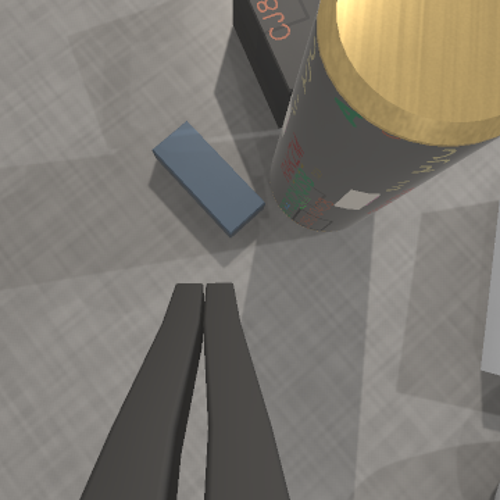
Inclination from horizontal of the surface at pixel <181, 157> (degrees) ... 0 deg
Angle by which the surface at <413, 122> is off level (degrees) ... 44 deg
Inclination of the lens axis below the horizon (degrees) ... 81 deg
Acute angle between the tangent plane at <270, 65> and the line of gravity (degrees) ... 2 deg
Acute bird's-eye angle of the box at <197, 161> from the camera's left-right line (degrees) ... 47 deg
